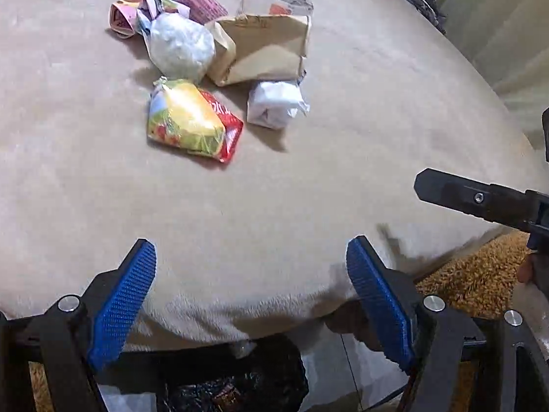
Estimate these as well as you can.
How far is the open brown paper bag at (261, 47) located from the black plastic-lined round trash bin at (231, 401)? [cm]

Just about 60 cm.

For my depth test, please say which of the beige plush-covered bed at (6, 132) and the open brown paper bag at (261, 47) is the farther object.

The open brown paper bag is farther.

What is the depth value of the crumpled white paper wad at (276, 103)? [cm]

21 cm or so.

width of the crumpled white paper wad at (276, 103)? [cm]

Probably around 5 cm.

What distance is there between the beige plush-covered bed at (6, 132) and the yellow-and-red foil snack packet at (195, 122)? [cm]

Straight line: 13 cm.

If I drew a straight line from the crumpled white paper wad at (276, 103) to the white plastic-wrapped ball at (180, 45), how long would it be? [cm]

It comes to 8 cm.

